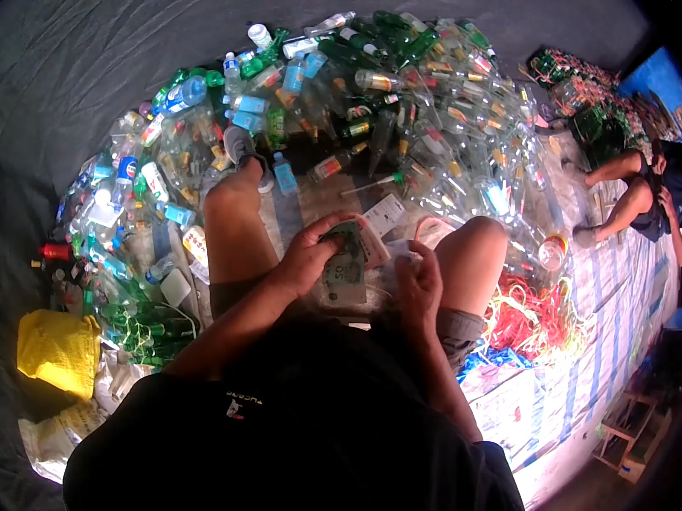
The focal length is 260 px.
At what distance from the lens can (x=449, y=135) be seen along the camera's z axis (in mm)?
868

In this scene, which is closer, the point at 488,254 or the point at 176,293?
the point at 488,254

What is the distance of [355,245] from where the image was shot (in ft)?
1.309

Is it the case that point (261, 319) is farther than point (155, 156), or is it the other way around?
point (155, 156)

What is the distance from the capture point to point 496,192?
0.809 m

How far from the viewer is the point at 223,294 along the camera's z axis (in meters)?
0.435

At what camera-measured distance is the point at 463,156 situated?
0.842 meters

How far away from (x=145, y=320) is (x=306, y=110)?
93.9 cm

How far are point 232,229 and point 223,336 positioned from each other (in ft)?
0.594

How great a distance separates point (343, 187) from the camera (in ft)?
3.000

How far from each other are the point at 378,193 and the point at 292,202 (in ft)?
1.022

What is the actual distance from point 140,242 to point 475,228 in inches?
44.81

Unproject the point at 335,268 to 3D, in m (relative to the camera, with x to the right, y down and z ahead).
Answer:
(-0.009, 0.021, 0.418)

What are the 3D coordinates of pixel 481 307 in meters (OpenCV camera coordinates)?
(0.251, 0.094, 0.415)

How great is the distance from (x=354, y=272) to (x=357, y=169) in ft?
2.018

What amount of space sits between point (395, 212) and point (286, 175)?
40.1 cm

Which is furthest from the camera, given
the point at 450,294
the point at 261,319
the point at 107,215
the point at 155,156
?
the point at 155,156

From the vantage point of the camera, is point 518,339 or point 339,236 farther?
point 518,339

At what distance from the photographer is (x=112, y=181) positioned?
71.2 cm

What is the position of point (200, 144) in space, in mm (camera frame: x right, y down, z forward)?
(-566, -451, 887)

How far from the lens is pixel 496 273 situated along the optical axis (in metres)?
0.408

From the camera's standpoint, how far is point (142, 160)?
0.812 meters

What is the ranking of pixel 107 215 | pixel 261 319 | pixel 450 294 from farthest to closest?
pixel 107 215 → pixel 450 294 → pixel 261 319
